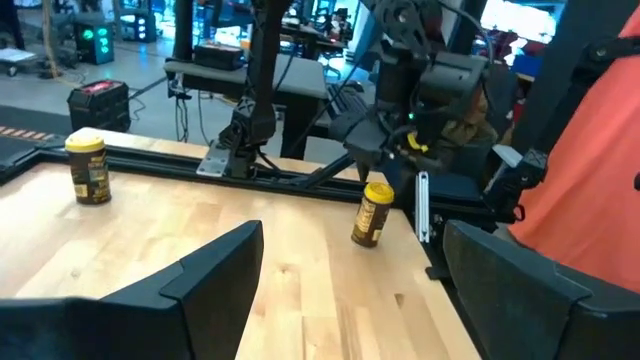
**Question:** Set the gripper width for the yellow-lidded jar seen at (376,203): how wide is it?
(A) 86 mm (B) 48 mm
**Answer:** (B) 48 mm

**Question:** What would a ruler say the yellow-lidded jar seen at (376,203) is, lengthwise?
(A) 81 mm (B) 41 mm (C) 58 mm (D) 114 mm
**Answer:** (D) 114 mm

